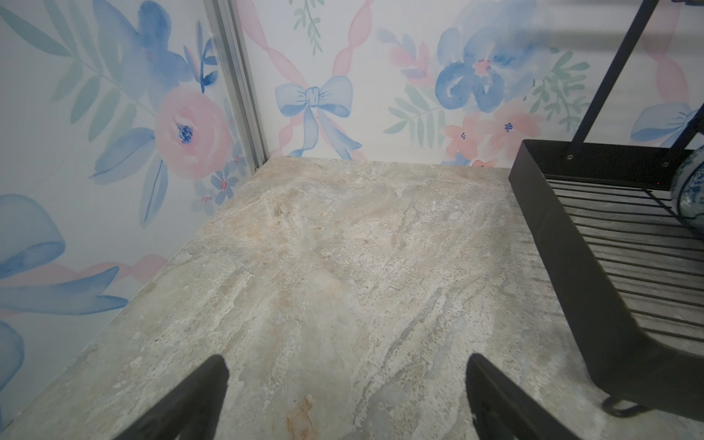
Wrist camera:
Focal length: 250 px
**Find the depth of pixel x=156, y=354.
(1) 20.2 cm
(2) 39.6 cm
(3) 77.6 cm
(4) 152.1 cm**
1

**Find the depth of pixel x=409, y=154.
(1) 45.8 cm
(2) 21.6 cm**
1

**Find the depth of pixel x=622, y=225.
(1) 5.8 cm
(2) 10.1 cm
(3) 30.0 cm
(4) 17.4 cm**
3

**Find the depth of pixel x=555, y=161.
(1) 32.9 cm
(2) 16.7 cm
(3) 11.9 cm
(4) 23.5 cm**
1

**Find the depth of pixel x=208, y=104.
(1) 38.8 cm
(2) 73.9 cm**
1

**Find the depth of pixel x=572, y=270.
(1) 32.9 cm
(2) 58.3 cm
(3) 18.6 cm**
3

